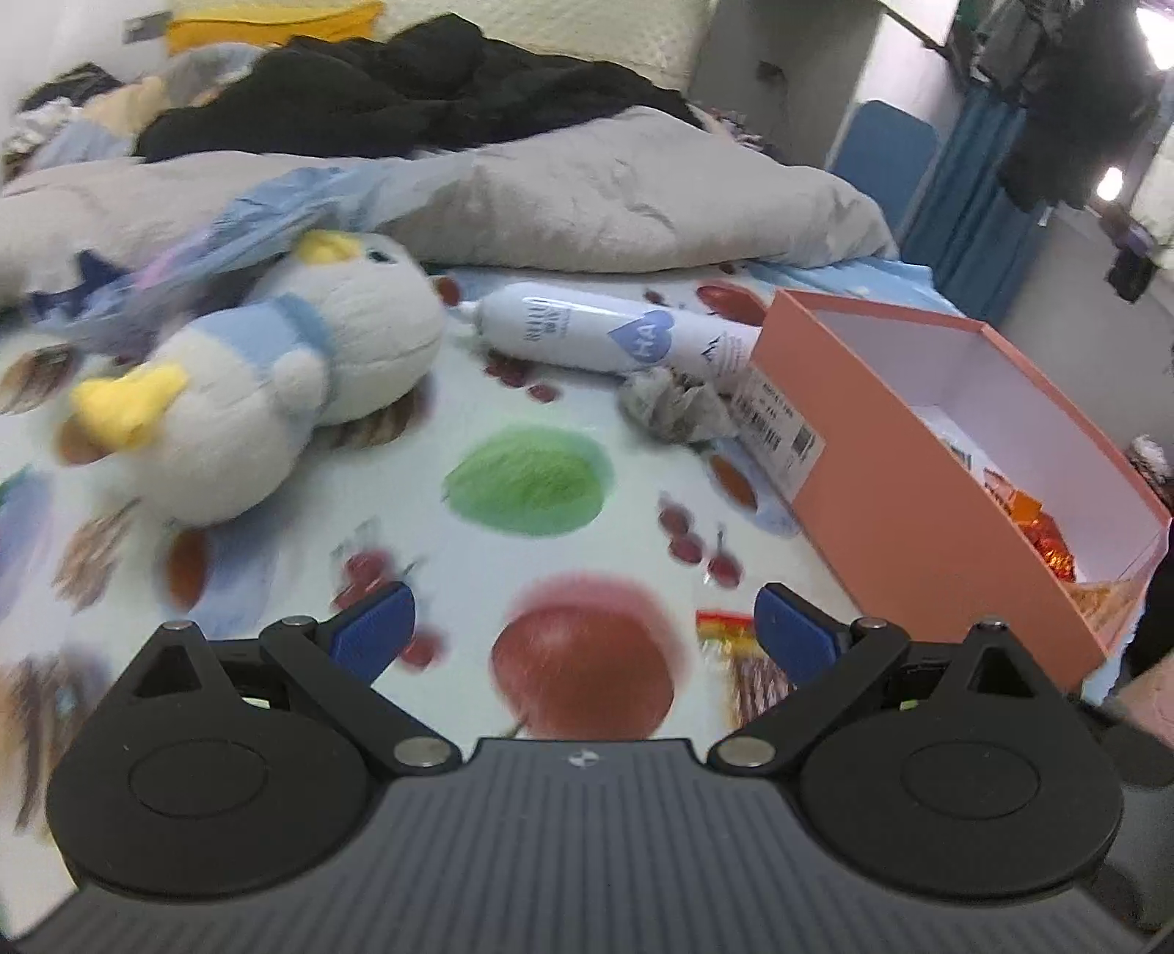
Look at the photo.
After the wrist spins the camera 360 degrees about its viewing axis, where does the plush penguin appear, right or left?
left
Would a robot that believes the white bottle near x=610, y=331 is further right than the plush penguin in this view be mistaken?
no
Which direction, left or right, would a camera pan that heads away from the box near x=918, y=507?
left
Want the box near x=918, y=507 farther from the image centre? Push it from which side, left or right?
left
